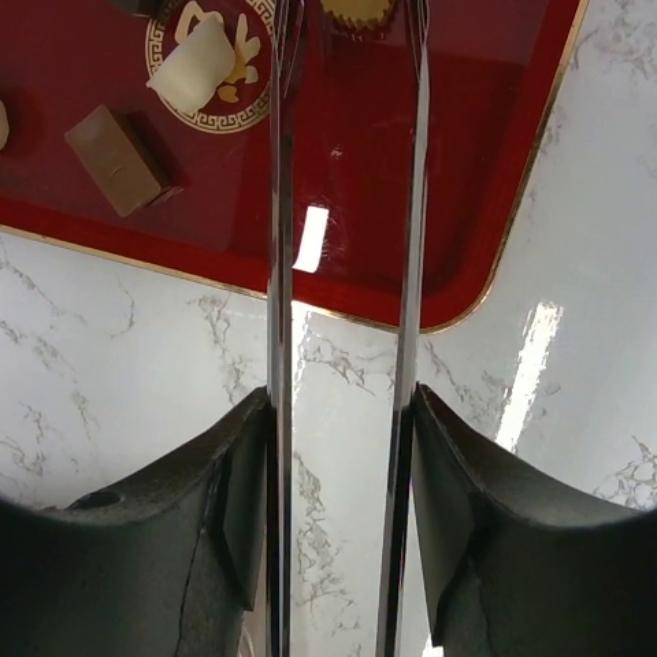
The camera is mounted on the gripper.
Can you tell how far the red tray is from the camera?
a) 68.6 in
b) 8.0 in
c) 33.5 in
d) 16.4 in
b
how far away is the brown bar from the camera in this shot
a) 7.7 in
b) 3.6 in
a
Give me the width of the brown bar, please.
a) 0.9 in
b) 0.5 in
a
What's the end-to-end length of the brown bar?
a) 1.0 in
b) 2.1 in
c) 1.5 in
c
